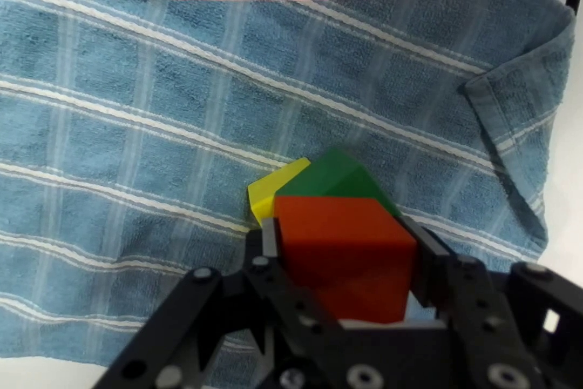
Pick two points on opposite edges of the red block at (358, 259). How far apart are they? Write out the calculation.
Actual span ≈ 4.8 cm
Edge pixels: (284, 257), (413, 261)
Apparent span = sqrt((413 - 284)^2 + (261 - 257)^2) = 129 px
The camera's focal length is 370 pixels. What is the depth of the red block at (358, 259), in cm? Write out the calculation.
Distance from the camera = focal length * actual span / apparent span = 370 * 4.8 / 129 = 13.8 cm
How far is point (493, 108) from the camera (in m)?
0.26
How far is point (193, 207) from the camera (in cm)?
27.8
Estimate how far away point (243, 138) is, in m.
0.26
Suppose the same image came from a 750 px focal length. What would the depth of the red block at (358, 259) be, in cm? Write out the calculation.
Distance from the camera = focal length * actual span / apparent span = 750 * 4.8 / 129 = 27.9 cm
